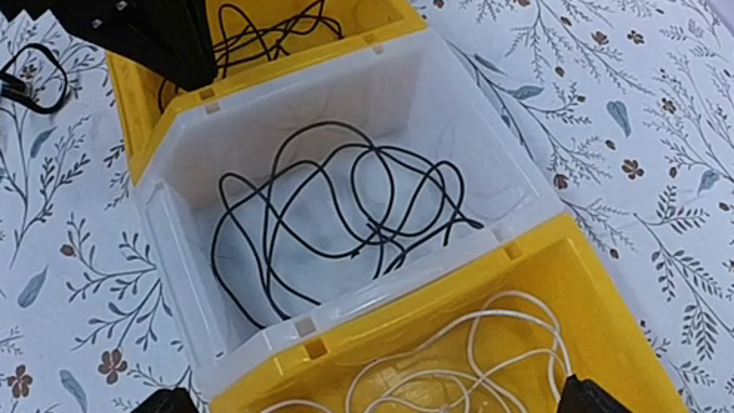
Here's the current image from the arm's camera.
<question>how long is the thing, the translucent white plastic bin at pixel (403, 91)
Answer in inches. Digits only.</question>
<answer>7.1</answer>
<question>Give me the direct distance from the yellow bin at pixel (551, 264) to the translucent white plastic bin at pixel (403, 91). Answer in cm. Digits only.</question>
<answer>12.5</answer>
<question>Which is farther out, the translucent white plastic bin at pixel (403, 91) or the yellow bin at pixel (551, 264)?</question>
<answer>translucent white plastic bin</answer>
